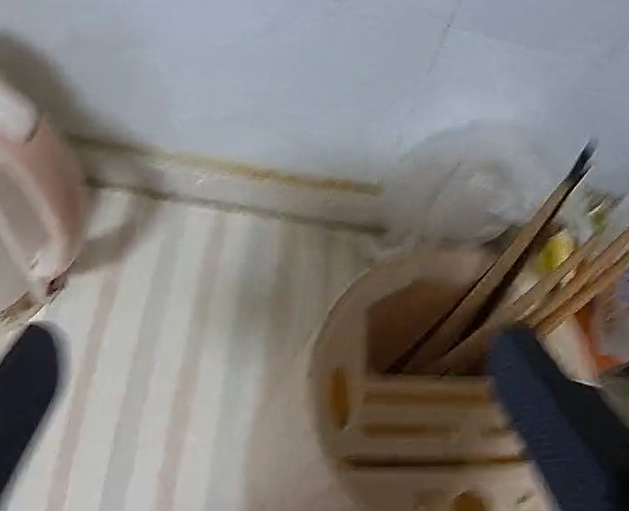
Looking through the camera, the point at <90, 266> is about 45 cm away.
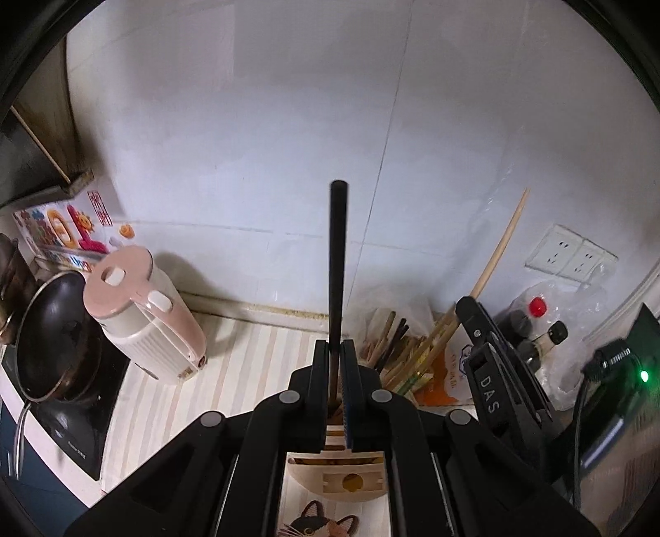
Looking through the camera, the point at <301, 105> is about 22 cm away.
